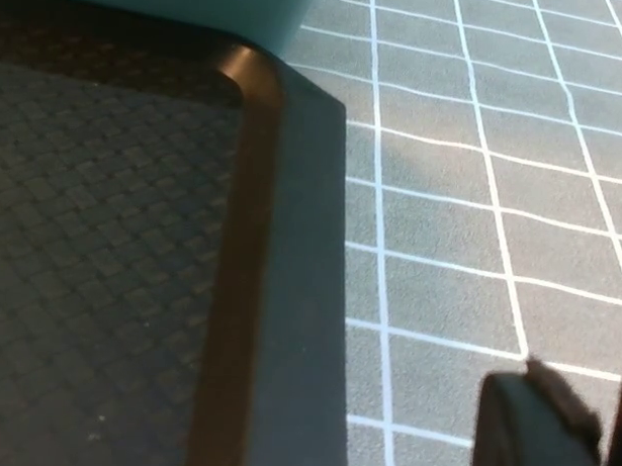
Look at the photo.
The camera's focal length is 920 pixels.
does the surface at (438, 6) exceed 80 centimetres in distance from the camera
No
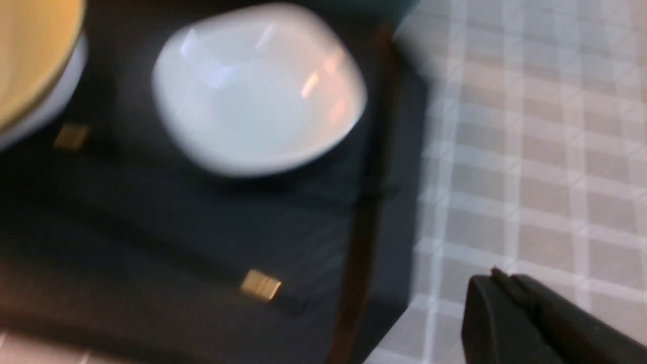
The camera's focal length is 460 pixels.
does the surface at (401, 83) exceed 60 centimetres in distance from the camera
No
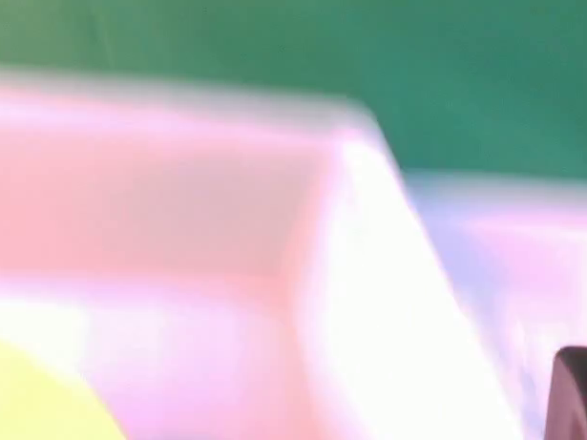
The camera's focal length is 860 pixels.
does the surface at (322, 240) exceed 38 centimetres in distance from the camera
Yes
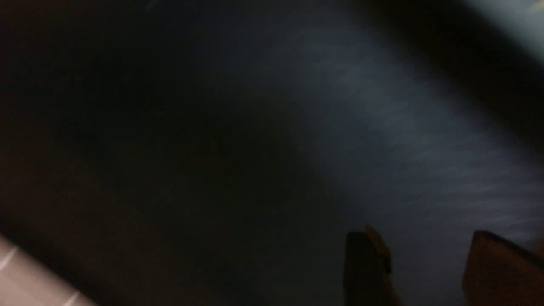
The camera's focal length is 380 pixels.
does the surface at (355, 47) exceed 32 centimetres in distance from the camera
No
